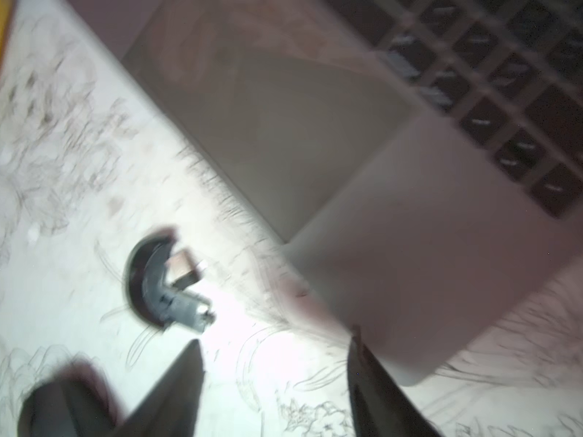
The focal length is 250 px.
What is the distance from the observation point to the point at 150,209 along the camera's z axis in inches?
5.73

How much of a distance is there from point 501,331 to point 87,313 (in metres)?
0.236

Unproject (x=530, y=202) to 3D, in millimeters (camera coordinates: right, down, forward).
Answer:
(98, -6, 108)

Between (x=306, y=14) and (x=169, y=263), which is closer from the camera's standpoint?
(x=306, y=14)

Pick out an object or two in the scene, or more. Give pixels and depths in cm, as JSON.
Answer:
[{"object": "receiver", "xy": [164, 283], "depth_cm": 14.6}]

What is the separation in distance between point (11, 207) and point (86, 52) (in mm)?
117

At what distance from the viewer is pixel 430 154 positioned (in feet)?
0.370

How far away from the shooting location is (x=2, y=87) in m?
0.159

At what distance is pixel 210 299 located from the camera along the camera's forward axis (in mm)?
142

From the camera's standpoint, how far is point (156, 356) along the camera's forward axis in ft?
0.491

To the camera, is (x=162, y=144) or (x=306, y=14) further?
(x=162, y=144)

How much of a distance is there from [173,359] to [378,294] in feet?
0.415

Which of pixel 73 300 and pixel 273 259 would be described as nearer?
pixel 273 259

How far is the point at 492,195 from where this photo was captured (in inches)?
4.33

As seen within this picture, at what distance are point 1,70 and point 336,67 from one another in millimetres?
236

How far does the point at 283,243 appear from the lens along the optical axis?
134 mm

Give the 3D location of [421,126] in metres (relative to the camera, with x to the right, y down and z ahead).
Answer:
(0.057, -0.038, 0.113)

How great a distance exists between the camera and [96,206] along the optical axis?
0.152m
